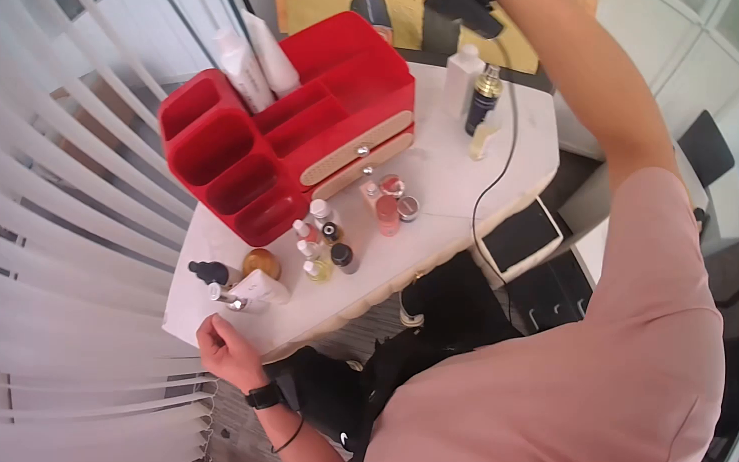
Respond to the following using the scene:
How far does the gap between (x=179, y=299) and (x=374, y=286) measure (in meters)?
0.377

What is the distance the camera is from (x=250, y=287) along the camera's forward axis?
377 mm

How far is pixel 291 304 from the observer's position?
488 mm

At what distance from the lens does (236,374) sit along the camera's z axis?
1.321 ft

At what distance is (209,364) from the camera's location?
1.284ft

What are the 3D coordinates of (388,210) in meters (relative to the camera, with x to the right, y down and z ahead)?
(0.027, -0.030, 0.438)

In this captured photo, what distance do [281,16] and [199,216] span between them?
2.294 ft

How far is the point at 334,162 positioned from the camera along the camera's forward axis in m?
0.432

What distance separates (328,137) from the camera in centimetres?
45.8

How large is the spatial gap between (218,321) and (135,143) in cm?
52.4

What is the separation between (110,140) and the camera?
0.546 metres

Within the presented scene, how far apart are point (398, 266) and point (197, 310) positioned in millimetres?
389

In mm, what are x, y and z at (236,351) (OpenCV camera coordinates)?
(-203, 182, 409)

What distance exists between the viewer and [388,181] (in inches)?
19.81

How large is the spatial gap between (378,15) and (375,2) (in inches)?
1.77

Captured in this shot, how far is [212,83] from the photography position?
34.0 centimetres

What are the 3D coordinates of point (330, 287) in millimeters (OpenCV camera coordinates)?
(-63, 92, 493)
